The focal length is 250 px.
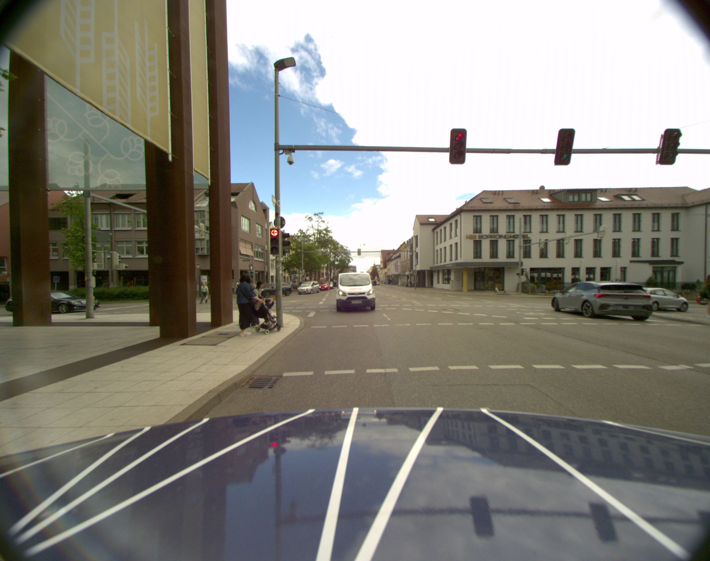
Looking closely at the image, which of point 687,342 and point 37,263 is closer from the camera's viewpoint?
point 687,342

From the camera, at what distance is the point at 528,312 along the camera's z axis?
39.9 feet

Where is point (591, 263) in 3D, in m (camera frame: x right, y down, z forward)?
(29.82, -2.46, 31.64)

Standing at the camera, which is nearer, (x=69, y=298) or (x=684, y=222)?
(x=69, y=298)

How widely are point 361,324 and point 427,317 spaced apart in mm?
2974

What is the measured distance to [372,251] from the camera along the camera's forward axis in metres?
38.2

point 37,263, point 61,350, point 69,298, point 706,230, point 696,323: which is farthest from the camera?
point 706,230

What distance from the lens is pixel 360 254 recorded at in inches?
1551

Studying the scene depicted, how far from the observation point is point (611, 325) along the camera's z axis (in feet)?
29.4

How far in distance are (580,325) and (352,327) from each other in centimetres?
798

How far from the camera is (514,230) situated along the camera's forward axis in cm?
3192

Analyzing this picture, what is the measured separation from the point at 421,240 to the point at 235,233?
3001 centimetres

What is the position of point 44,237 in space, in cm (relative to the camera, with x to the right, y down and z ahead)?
(-1082, -158, 866)

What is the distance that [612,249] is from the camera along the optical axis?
3158 cm

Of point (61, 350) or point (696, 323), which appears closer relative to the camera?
point (61, 350)

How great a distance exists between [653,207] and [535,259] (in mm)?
15994

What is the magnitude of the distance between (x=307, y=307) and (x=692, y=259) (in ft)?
155

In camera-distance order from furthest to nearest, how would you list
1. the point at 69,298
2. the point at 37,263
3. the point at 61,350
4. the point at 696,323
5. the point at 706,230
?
the point at 706,230
the point at 69,298
the point at 696,323
the point at 37,263
the point at 61,350

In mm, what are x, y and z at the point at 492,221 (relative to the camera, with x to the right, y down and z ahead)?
(17591, -8026, 32338)

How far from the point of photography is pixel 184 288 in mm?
6452

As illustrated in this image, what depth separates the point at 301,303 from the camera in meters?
18.4

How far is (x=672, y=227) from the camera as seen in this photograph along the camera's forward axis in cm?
3160

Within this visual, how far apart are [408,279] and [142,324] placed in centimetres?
5129
